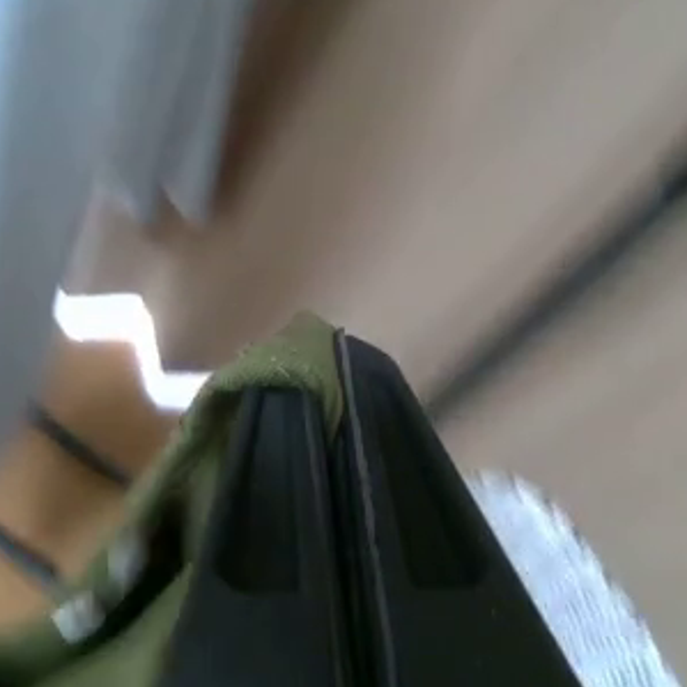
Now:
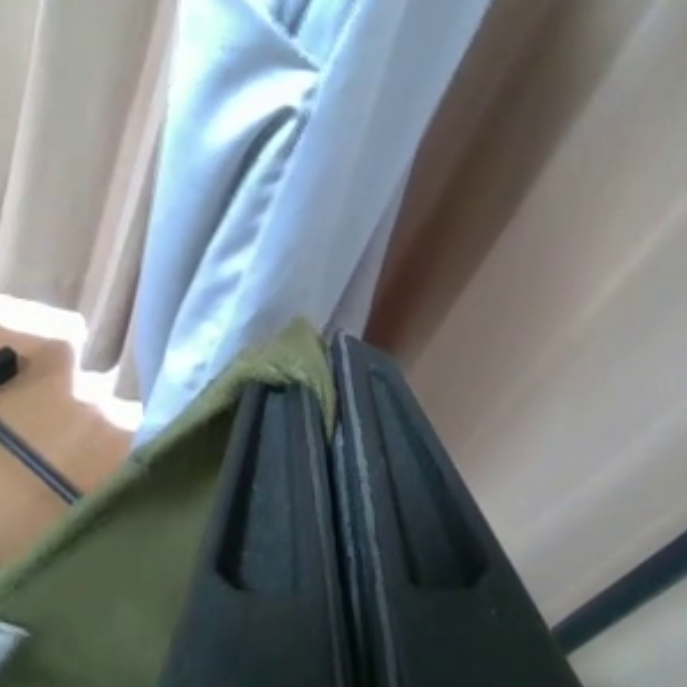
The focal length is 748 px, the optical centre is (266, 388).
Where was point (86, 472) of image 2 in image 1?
out of view
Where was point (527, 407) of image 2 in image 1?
[392, 206]
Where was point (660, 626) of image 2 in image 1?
[521, 426]
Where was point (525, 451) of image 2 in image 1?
[391, 255]
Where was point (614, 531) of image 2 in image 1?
[479, 334]
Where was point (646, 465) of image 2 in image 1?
[510, 261]
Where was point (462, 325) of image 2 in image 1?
[323, 114]
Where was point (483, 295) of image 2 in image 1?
[343, 77]
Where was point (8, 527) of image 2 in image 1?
out of view
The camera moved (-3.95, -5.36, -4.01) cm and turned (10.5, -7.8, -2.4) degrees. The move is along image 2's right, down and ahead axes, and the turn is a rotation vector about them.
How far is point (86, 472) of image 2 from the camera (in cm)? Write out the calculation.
Same point in image 1: out of view, so can't triangulate
Depth ≈ 96.0 cm
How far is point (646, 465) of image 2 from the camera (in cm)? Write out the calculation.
Same point in image 1: (510, 261)
Lens distortion: small
With the camera's turn undone = (510, 261) rotated by (-10.5, 7.8, 2.4) degrees = (627, 409)
Disparity in y = 409 - 465 = -56 px
Pixels from centre = 409 - 388 = 21 px
Depth = (focal length * move down - pixels from centre * move ahead) / disparity = (748 * (-5.36) - 21 * (-4.01)) / (-56) = (-4009.28 - (-84.21)) / (-56) = -3925.07 / (-56) = 70.1 cm
